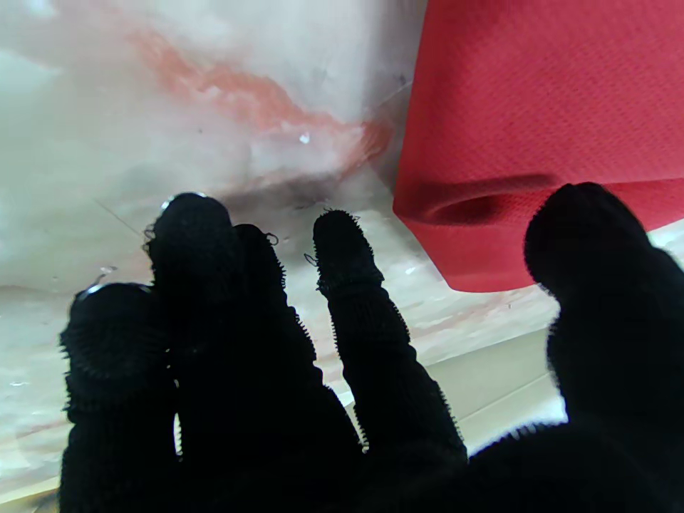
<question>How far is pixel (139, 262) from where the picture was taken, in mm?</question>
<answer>131mm</answer>
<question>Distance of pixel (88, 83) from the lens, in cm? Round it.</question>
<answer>8cm</answer>
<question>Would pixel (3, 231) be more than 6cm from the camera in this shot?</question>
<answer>yes</answer>
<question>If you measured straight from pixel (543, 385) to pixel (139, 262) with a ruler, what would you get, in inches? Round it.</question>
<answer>18in</answer>
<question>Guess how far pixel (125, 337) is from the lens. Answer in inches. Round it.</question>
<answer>3in</answer>
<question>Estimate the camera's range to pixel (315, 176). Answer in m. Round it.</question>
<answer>0.13m</answer>
